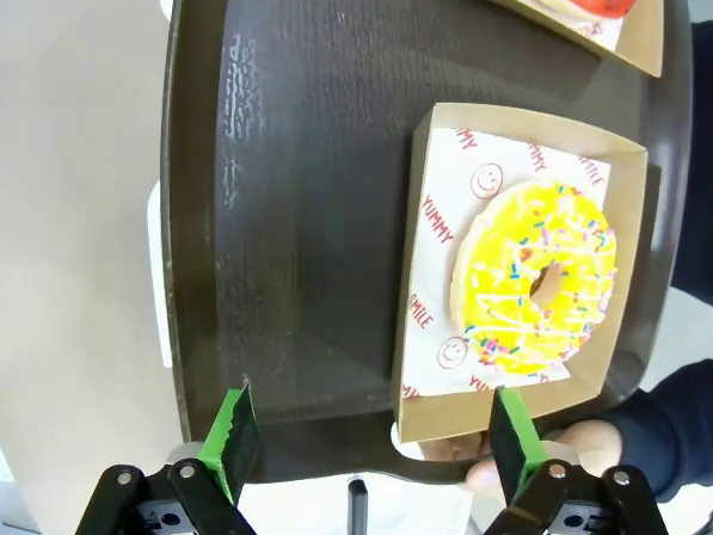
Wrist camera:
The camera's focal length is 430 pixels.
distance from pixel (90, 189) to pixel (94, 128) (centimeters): 5.4
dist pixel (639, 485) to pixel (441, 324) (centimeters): 13.2
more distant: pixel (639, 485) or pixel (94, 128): pixel (94, 128)
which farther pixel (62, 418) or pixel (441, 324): pixel (62, 418)
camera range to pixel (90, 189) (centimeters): 33.1
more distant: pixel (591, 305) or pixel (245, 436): pixel (591, 305)
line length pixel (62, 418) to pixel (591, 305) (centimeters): 49.3
